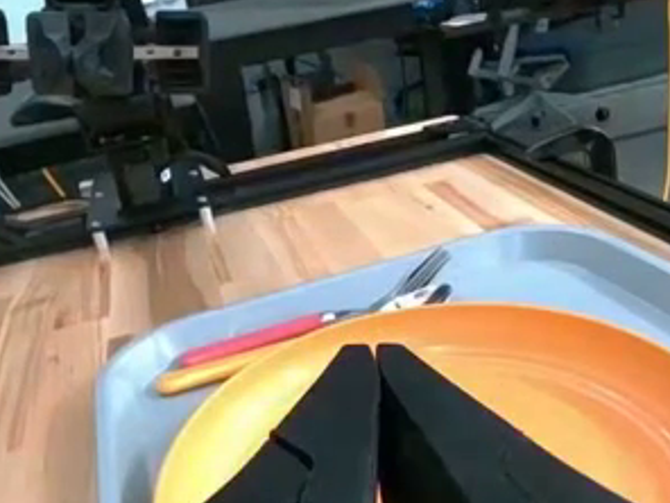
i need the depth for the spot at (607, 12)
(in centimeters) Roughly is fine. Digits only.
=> 275
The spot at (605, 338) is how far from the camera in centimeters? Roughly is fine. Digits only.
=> 38
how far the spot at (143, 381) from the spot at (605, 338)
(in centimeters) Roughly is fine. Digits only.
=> 27
